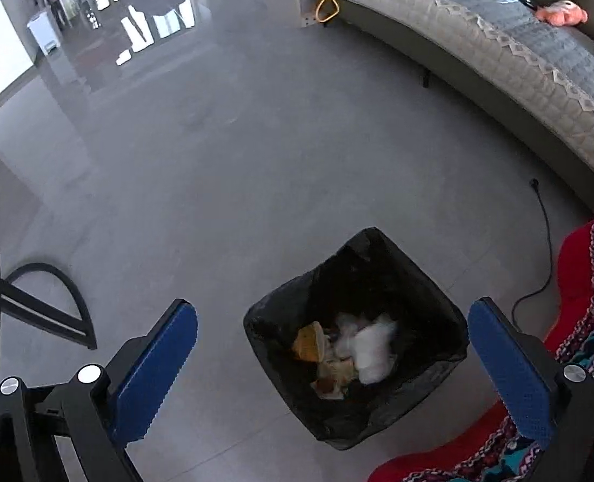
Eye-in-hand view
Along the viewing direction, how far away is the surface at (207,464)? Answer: ~26.4 inches
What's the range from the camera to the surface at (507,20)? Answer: ~27.1 inches
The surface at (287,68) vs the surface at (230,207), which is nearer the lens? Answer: the surface at (230,207)
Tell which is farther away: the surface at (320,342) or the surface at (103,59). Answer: the surface at (103,59)
